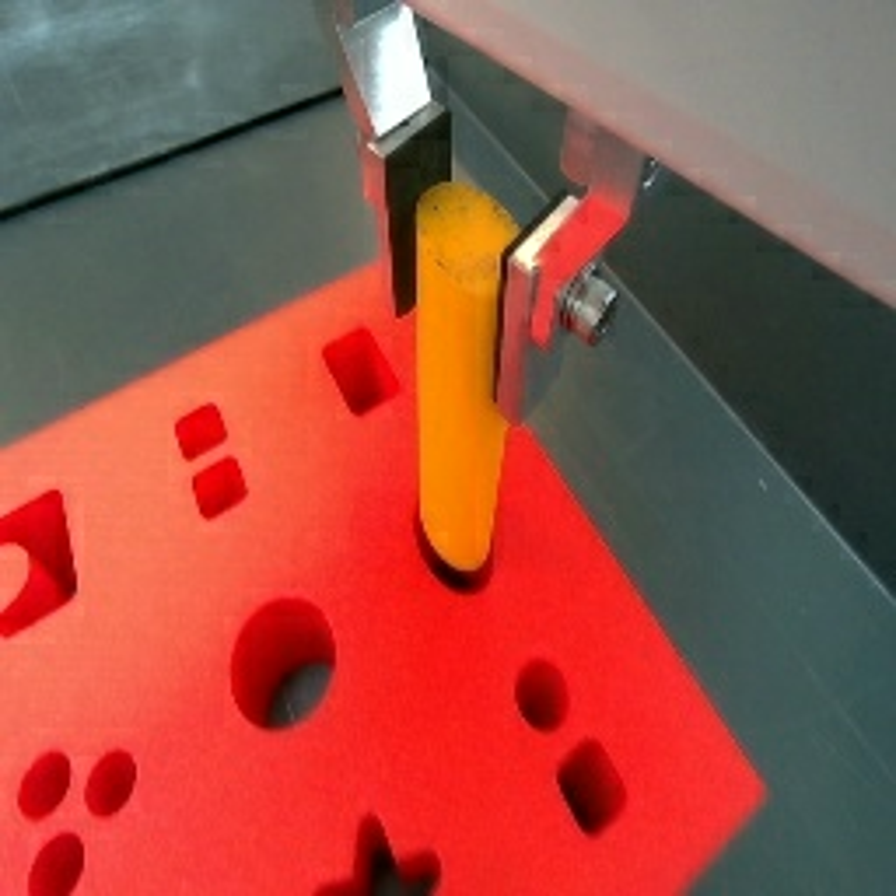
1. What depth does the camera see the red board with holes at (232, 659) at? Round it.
I'd estimate 0.19m.
